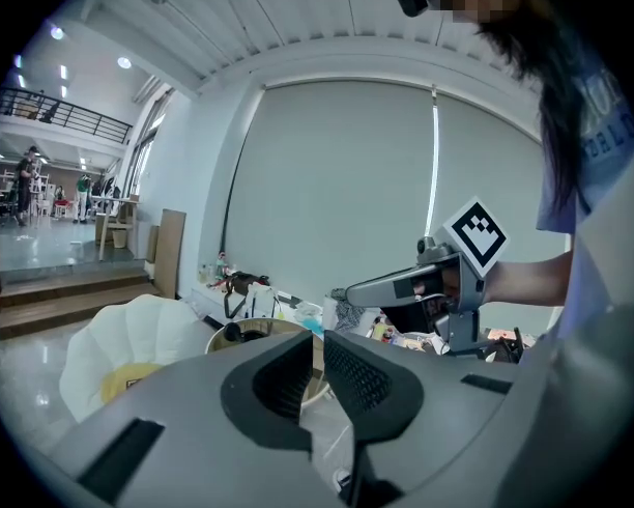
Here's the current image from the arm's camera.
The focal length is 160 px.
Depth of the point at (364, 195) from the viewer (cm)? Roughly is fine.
About 103 centimetres.

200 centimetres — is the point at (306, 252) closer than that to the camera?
Yep.

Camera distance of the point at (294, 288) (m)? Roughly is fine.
About 1.23 metres.

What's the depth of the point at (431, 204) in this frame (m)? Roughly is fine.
About 0.90 metres.

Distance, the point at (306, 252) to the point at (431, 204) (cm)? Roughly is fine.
About 96 centimetres.

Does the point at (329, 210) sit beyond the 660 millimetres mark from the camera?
Yep.

